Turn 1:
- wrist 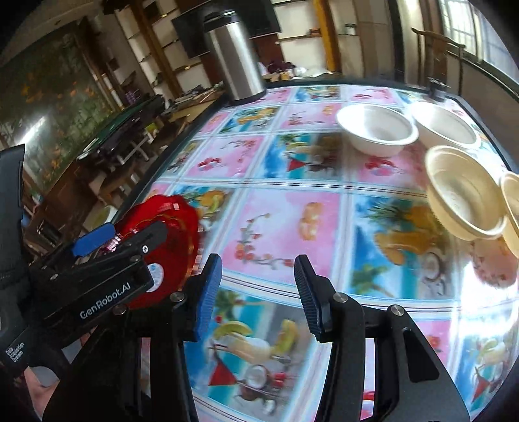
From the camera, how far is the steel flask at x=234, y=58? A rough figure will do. ~17 inches
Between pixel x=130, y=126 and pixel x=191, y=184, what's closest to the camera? pixel x=191, y=184
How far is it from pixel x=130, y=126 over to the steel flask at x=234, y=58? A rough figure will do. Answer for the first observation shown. ~56 inches
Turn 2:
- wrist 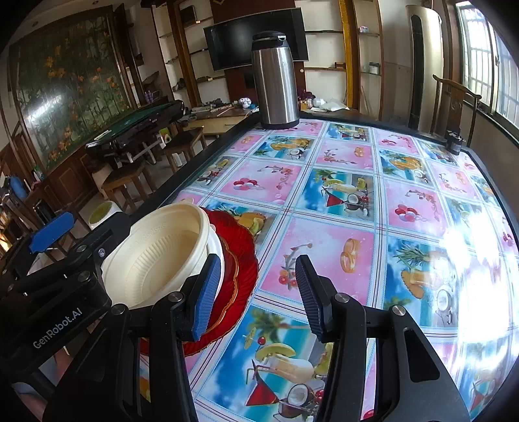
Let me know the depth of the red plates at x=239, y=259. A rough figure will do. ~9 inches
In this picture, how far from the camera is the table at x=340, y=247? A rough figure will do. ~10 inches
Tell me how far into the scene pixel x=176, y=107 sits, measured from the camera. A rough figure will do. ~65 inches
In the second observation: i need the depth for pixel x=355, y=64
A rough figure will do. ~60 inches
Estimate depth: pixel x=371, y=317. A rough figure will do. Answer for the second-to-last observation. ~3 inches
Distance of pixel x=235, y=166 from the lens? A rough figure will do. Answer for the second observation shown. ~17 inches
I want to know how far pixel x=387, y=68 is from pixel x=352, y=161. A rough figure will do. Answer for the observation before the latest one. ~89 inches
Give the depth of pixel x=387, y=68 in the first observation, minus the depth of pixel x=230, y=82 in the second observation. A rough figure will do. -35 inches
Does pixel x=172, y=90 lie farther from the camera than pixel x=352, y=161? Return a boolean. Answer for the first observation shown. true
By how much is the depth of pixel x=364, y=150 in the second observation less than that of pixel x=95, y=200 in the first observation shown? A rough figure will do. 69 inches
